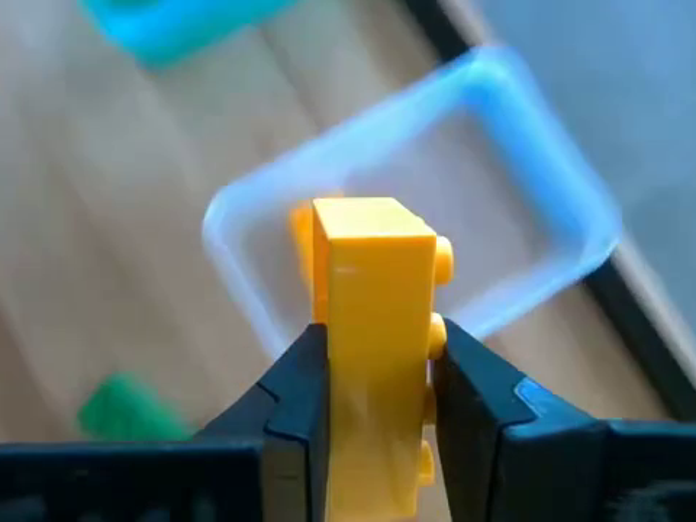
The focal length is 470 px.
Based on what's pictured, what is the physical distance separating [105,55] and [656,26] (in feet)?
3.627

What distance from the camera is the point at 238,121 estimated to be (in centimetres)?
30.4

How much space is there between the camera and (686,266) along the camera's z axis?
2.988ft

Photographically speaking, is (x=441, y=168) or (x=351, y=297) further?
(x=441, y=168)

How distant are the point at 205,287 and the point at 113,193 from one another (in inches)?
3.28

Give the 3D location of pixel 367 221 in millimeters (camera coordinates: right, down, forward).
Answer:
(4, -8, 95)

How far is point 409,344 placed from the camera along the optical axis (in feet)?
0.286

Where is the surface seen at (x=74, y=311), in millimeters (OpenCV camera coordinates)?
(-166, 30, 278)

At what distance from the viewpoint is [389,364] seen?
8.7cm

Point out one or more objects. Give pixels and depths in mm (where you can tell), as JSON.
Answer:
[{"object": "clear plastic bin", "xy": [553, 190]}, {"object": "small yellow-orange plastic brick", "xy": [371, 319], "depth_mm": 86}]

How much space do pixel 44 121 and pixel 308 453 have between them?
318mm

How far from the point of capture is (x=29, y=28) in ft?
0.977

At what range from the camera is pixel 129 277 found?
284 millimetres

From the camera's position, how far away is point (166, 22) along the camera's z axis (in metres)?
0.263

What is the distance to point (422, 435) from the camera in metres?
0.092

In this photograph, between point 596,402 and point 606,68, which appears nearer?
point 596,402

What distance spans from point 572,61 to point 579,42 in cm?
4.7
